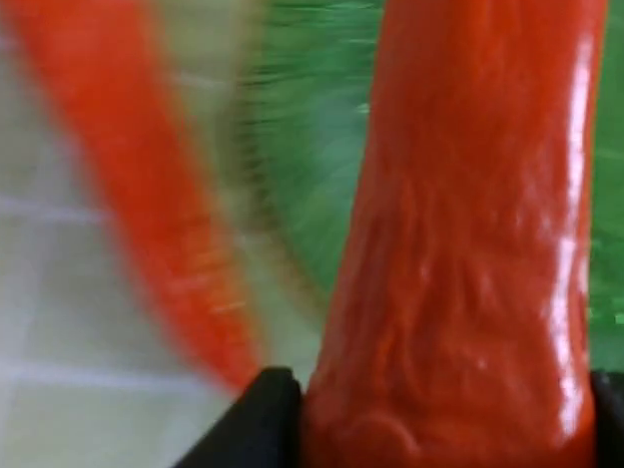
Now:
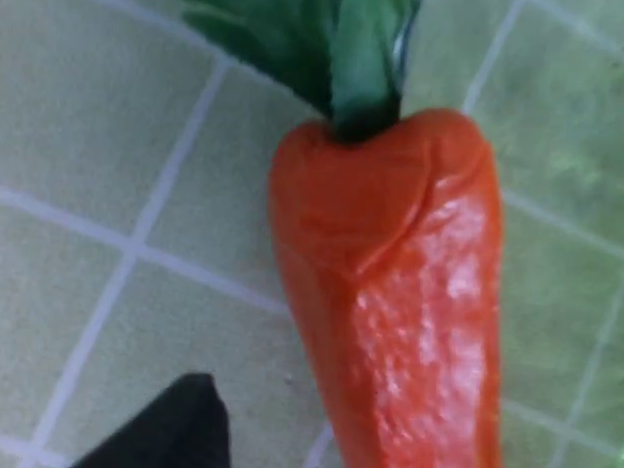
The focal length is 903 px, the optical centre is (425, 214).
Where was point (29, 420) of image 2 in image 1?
out of view
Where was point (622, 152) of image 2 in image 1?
out of view
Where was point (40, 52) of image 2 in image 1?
out of view
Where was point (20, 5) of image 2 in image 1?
out of view
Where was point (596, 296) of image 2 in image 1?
out of view
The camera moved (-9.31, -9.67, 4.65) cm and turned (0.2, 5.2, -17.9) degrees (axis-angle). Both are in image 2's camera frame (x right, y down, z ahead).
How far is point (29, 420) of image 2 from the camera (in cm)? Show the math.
In image 1: out of view, so can't triangulate
Depth: about 15.6 cm
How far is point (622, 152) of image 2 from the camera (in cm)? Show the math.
In image 1: out of view, so can't triangulate
Depth: about 19.5 cm
